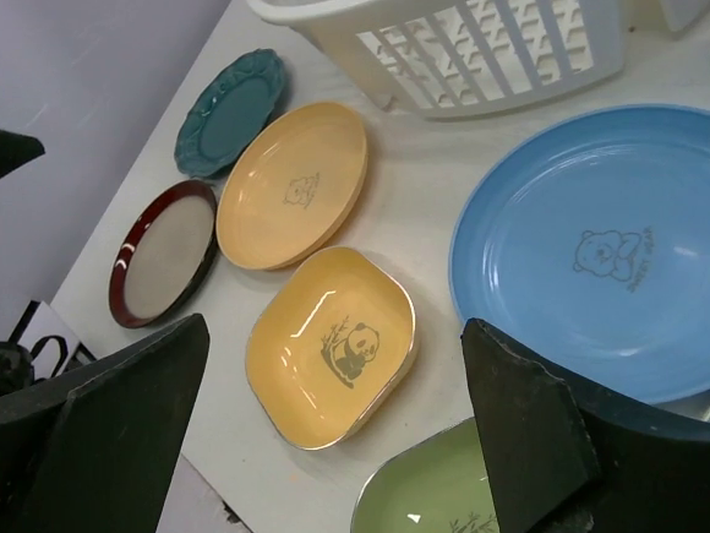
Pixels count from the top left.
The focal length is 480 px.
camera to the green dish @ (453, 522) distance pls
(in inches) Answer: 11.5 inches.
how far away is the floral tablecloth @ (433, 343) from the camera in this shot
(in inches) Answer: I can't answer that: there isn't a floral tablecloth in the photo.
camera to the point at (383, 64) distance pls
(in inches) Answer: 14.9 inches.
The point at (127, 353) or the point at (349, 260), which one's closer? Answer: The point at (127, 353).
